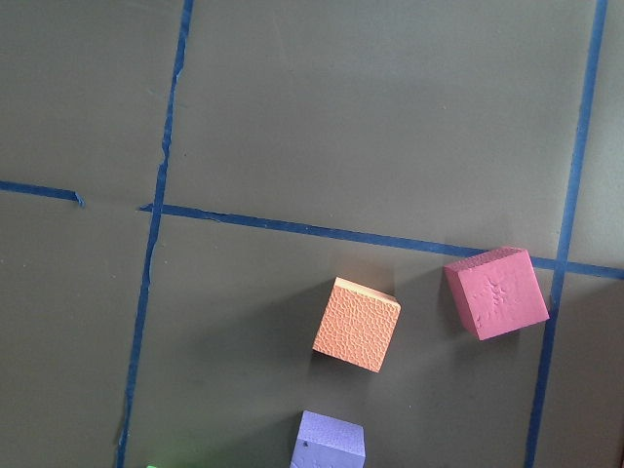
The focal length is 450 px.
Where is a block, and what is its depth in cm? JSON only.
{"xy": [497, 294], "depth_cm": 37.6}
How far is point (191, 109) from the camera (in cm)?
45.6
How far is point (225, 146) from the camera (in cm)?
45.4
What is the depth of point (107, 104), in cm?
46.4
